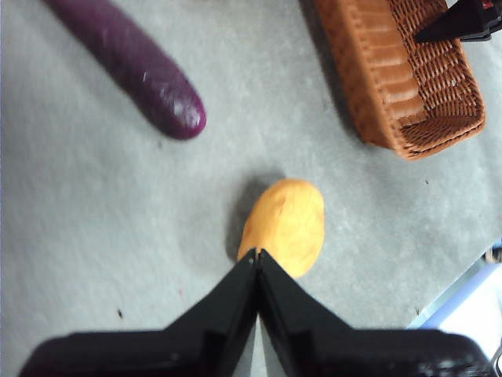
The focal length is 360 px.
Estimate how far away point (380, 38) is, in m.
0.453
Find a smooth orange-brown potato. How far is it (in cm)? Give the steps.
Position in the image: (283, 223)
Edge pixels: (250, 213), (324, 237)
Size in the image = √((324 - 250)² + (237 - 213)²) = 78 px
Actual size ≈ 6.1 cm
Depth = focal length · actual size / size in the image = 360 · 6.1 / 78 = 28.2 cm
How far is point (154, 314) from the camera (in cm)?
25.0
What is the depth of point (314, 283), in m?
0.331
